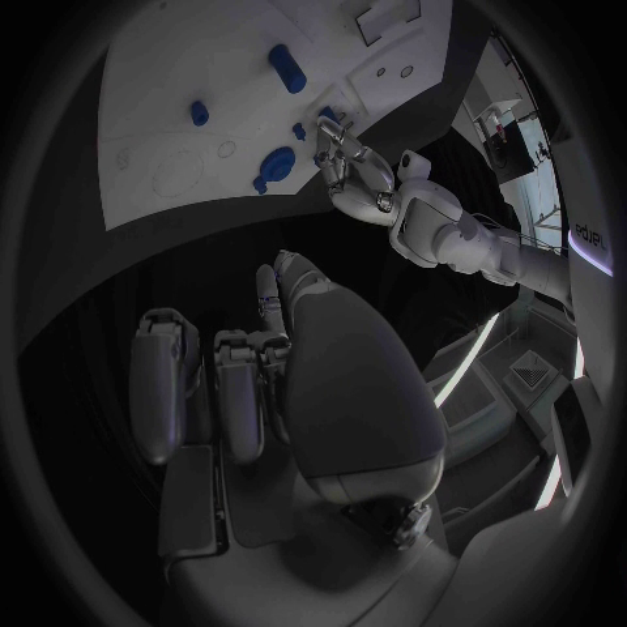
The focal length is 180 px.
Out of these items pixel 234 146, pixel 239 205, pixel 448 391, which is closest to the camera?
pixel 234 146

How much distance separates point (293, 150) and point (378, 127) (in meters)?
0.204

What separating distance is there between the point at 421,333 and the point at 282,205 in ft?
3.566

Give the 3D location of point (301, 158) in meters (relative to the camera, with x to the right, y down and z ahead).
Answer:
(-0.016, -0.229, 0.278)

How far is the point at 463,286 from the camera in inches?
40.27

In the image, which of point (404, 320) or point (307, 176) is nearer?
point (307, 176)

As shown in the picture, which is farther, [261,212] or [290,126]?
[261,212]

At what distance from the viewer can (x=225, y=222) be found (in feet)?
1.103

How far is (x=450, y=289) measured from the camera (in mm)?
1016

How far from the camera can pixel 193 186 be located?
0.593 ft

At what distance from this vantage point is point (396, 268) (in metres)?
0.963

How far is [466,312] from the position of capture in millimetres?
1069

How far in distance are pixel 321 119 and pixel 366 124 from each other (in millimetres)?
143

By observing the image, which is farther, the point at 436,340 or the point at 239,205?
the point at 436,340

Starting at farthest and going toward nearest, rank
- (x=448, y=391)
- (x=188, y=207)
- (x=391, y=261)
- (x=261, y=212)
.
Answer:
(x=448, y=391) → (x=391, y=261) → (x=261, y=212) → (x=188, y=207)

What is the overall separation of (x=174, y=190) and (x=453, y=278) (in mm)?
1478

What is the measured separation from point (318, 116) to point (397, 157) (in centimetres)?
50.3

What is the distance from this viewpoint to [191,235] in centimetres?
28.6

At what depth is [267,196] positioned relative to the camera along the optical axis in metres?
0.349

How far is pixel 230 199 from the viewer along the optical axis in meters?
0.270

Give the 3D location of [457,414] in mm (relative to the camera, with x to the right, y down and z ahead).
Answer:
(1817, 1003, 1555)

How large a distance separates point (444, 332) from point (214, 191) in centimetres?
145.2

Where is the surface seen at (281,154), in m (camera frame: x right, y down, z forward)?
(-0.043, -0.192, 0.224)
